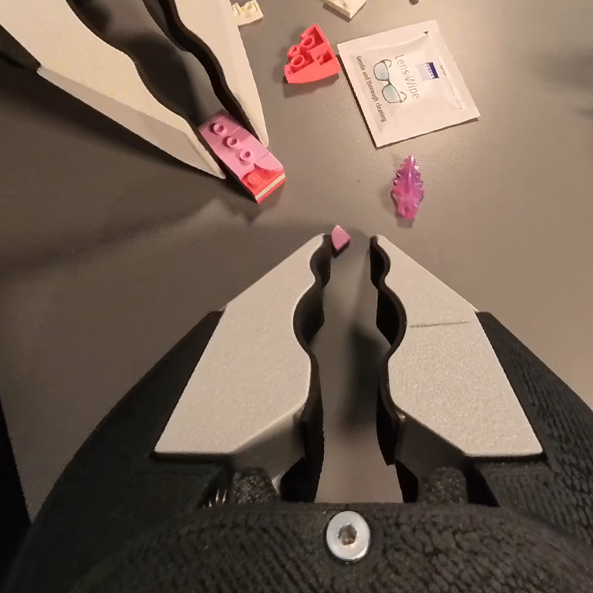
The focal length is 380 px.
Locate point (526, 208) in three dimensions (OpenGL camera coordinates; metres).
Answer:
(0.099, 0.038, -0.146)

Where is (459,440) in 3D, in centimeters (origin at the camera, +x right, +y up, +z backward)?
(2.9, -2.5, -6.4)

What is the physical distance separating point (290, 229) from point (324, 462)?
0.090 meters

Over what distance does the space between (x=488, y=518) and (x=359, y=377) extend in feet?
0.304

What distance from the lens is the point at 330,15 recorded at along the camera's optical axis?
6.91 inches

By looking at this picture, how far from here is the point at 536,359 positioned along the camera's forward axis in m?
0.076

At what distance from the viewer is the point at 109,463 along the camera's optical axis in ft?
0.230

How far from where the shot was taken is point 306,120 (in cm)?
16.6

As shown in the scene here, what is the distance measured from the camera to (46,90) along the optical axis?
0.183 m

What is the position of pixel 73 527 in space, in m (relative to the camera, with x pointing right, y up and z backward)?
(-0.031, -0.033, -0.063)

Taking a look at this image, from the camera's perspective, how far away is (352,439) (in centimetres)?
13.9

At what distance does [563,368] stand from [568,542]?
0.349ft

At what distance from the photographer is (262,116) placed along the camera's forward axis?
0.506 ft

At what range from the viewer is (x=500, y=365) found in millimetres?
76

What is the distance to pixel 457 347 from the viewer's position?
81 mm
